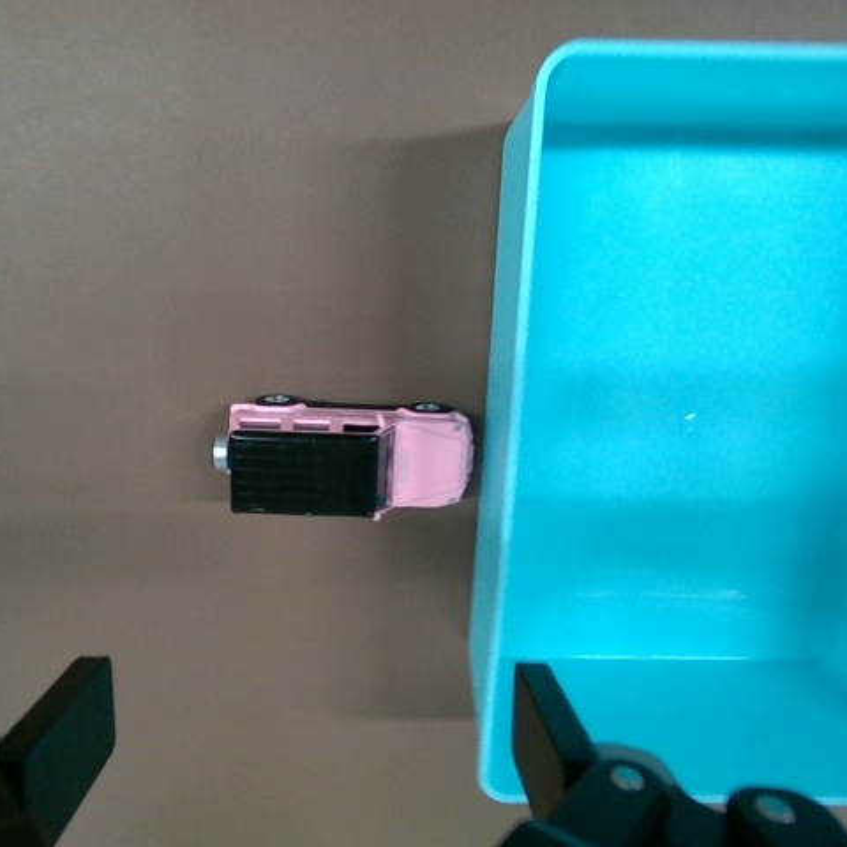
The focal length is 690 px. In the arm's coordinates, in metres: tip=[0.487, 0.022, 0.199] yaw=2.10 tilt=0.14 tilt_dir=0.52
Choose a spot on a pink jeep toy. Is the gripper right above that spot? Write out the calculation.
Pink jeep toy: at (295, 457)
Where the gripper would land: (338, 458)
Offset right in the image: about -0.021 m
Offset up in the image: about 0.000 m
Image right, in the arm's axes = (cos(yaw), sin(yaw)) = (cos(2.10), sin(2.10)) = (-0.505, 0.863)
Image up, in the arm's axes = (-sin(yaw), cos(yaw)) = (-0.863, -0.505)
Move = offset right * image right + offset up * image up = -0.021 * (-0.505, 0.863) + 0.000 * (-0.863, -0.505) = (0.011, -0.018) m
Target = tip + move = (0.487, 0.022) + (0.011, -0.018) = (0.498, 0.004) m
Length of the move = sqrt(0.011^2 + (-0.018)^2) = 0.021 m
Lined up (within 0.02 m)? 0.021 >= 0.02, so no
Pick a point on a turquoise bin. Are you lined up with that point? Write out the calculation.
Turquoise bin: at (703, 528)
Where the gripper would land: (338, 458)
Offset right in the image: about 0.206 m
Offset up in the image: about -0.057 m
Image right, in the arm's axes = (cos(yaw), sin(yaw)) = (cos(2.10), sin(2.10)) = (-0.505, 0.863)
Image up, in the arm's axes = (-sin(yaw), cos(yaw)) = (-0.863, -0.505)
Move = offset right * image right + offset up * image up = 0.206 * (-0.505, 0.863) + (-0.057) * (-0.863, -0.505) = (-0.055, 0.207) m
Target = tip + move = (0.487, 0.022) + (-0.055, 0.207) = (0.432, 0.229) m
Length of the move = sqrt((-0.055)^2 + 0.207^2) = 0.214 m
Lined up (within 0.02 m)? 0.214 >= 0.02, so no
